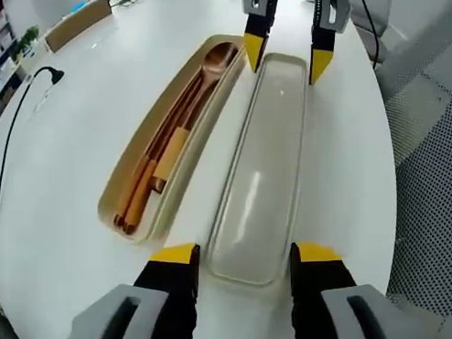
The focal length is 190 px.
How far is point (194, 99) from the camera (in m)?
0.17
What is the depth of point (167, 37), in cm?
26.1
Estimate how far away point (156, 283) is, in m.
0.06
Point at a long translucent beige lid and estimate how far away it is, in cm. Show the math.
Location: (259, 177)
Endpoints: (234, 162), (296, 176)
Apparent size = √((296 - 234)² + (176 - 162)²) = 64 px
Real size ≈ 5.0 cm
Depth = focal length · real size / apparent size = 190 · 5.0 / 64 = 14.8 cm
